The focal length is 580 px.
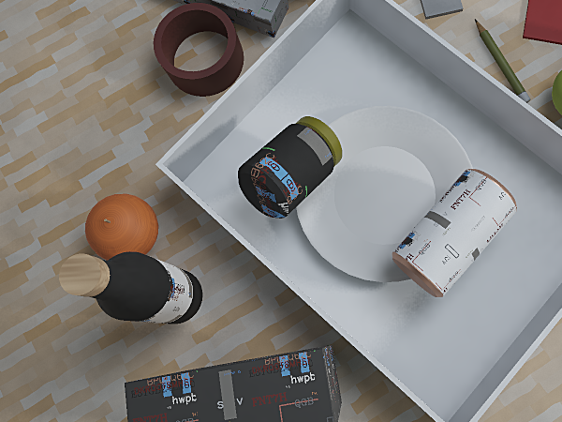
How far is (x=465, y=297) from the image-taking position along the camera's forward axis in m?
0.615

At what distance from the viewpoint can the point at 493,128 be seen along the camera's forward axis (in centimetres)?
65.0

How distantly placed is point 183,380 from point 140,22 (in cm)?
47.0

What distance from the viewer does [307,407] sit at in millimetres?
436

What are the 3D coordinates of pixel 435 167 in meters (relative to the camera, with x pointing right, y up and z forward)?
(0.172, 0.049, 0.642)

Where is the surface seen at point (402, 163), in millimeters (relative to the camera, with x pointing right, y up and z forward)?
(137, 53, 651)

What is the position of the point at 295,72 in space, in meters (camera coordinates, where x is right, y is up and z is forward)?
(0.018, 0.164, 0.694)

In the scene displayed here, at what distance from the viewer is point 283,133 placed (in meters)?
0.591

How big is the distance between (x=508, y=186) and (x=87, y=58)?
52.3cm

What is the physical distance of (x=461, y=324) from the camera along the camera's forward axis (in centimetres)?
61.0

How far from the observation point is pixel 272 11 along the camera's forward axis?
675 mm

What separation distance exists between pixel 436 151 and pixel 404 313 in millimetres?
183

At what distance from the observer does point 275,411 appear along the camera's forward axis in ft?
1.437

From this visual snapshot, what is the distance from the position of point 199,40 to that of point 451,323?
444mm

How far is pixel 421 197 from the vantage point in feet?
2.099

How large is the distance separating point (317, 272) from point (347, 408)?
0.146 meters

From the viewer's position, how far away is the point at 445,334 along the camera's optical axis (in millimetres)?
610
